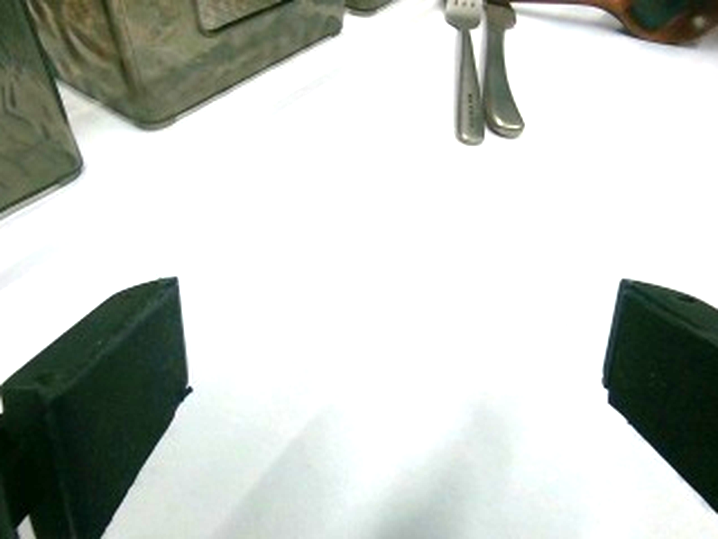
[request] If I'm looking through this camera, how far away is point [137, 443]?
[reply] roughly 7.5 cm
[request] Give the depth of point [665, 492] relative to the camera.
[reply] roughly 13.2 cm
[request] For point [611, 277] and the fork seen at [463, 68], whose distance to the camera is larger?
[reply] the fork seen at [463, 68]
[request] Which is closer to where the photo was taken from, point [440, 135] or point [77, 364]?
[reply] point [77, 364]
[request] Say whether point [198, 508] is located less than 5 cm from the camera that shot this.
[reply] no
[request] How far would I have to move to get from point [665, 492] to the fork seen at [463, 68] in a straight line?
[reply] roughly 22.4 cm
